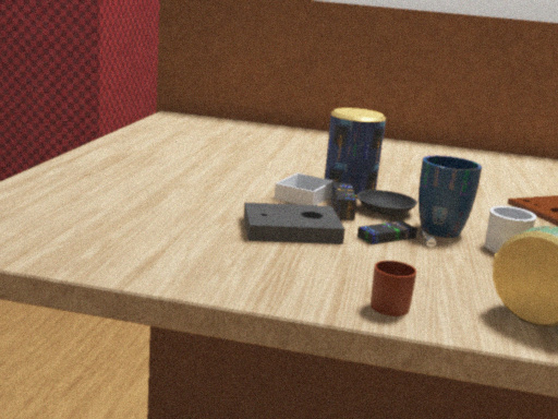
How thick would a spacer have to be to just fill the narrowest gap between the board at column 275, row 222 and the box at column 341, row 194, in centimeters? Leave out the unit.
0.9
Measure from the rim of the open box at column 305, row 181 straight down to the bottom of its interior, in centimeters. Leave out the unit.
2.0
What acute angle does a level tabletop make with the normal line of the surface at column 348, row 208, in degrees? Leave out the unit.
0
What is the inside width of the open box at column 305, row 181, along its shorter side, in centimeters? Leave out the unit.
5.2
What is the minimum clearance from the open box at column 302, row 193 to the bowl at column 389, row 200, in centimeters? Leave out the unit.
4.1
